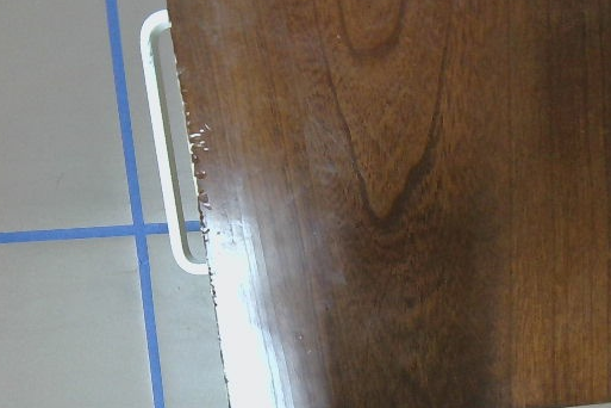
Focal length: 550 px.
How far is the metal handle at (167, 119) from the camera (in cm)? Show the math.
Actual size: about 16.3 cm
Opposite edges: (152, 15), (191, 272)
Size in pixels = sqrt((191 - 152)^2 + (272 - 15)^2) = 260 px
Depth = focal length * actual size / size in pixels = 550 * 16.3 / 260 = 34.5 cm
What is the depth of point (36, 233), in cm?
52.7
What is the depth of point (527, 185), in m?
0.294
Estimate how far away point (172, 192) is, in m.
0.377
